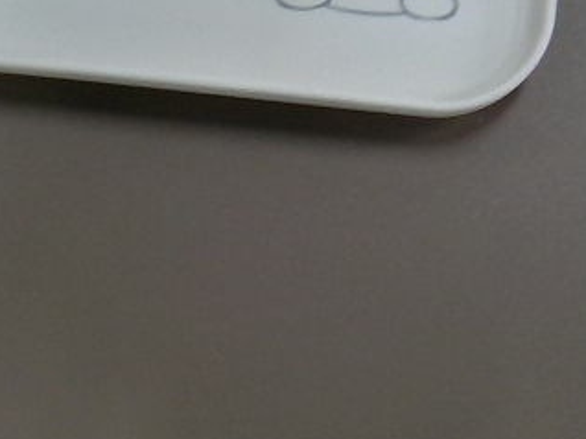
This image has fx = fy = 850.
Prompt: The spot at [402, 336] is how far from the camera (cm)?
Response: The spot at [402, 336] lies at roughly 26.4 cm from the camera.

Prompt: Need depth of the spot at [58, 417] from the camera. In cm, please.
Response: The distance from the camera to the spot at [58, 417] is 26.8 cm.

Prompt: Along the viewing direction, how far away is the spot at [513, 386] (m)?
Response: The spot at [513, 386] lies at roughly 0.257 m from the camera.

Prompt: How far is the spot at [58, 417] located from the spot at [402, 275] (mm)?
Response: Taking depth into account, the spot at [58, 417] and the spot at [402, 275] are 119 mm apart.

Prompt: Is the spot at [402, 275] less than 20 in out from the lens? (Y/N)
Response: Y.

